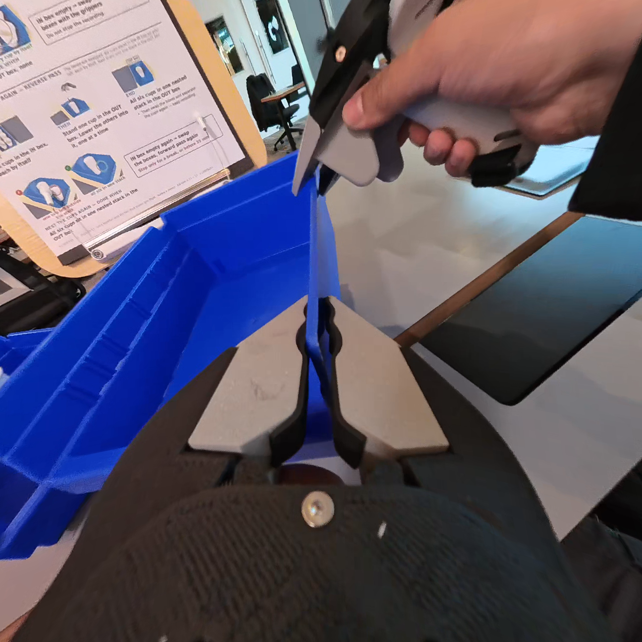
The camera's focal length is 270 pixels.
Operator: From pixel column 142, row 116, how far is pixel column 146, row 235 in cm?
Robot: 16.8
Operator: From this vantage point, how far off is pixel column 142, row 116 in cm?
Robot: 33.9
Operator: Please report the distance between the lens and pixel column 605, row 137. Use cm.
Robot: 10.6
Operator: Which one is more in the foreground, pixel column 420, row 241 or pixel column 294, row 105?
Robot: pixel column 420, row 241
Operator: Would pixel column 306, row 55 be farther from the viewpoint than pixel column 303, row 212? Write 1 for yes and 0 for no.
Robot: 1
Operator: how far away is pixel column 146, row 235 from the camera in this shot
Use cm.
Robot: 30.1
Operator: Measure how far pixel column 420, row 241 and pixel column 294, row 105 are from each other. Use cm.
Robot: 530.7
